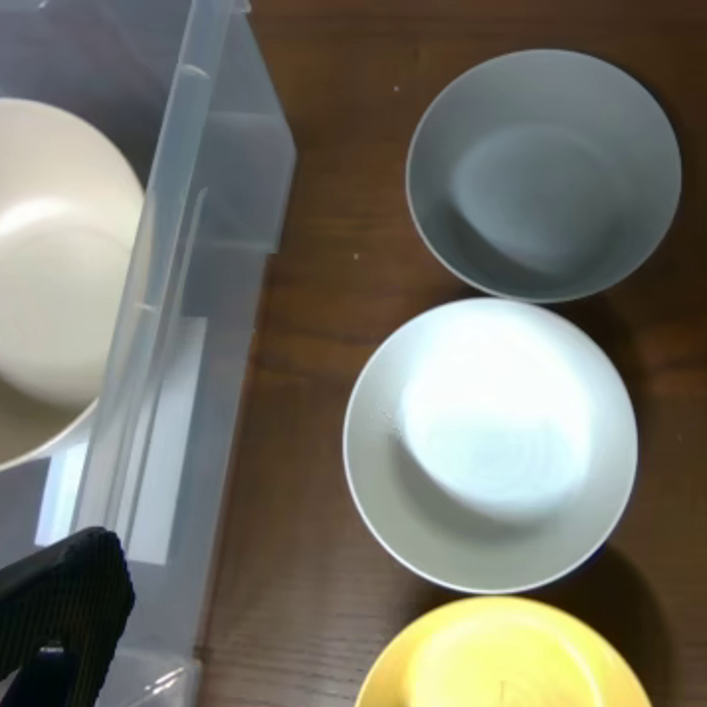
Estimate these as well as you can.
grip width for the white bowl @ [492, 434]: 4.7 inches
